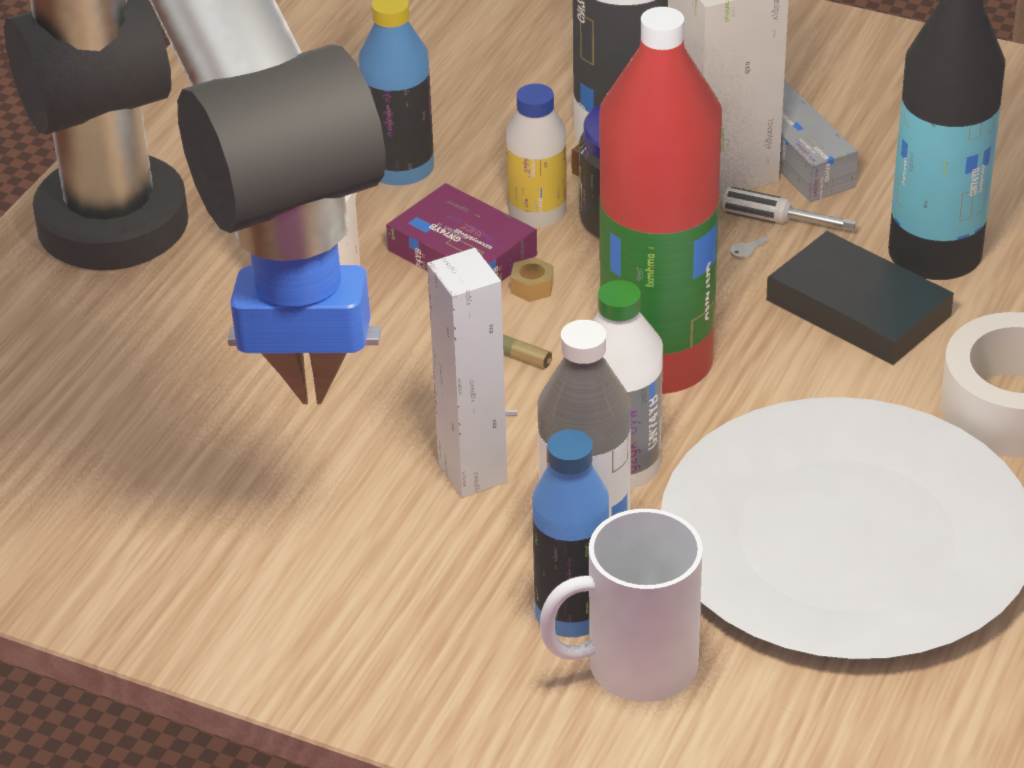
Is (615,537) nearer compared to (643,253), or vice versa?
(615,537)

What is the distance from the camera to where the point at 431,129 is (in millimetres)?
2206

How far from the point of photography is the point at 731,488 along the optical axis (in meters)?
1.915

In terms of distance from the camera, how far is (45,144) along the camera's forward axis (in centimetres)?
346.9

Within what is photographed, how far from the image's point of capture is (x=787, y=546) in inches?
73.79

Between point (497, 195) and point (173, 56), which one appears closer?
point (497, 195)

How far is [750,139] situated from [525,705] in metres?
0.605

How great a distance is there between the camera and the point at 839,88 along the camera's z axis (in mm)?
2308

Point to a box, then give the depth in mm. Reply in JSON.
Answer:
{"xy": [860, 297], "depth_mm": 2050}

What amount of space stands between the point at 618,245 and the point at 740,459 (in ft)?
0.595

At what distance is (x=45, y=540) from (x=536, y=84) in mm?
549

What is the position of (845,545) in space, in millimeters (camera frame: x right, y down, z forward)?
(238, 115, 1874)

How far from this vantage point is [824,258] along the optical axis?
82.18 inches

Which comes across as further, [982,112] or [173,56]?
[173,56]

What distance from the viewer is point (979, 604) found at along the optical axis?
1.813 m

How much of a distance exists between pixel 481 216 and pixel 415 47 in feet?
0.490

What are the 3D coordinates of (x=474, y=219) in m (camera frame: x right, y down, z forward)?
(-0.030, -0.134, 2.131)

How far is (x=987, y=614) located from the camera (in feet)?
5.914
